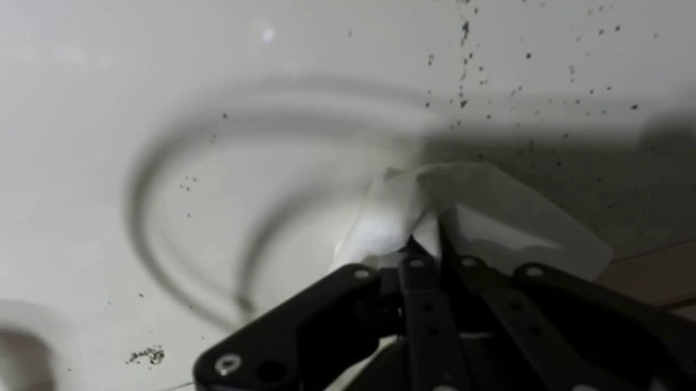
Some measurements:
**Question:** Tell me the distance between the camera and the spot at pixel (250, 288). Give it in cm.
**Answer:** 17.1 centimeters

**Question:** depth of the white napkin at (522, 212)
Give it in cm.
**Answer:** 14.7 centimeters

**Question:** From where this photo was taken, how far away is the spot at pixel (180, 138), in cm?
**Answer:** 13.7 centimeters

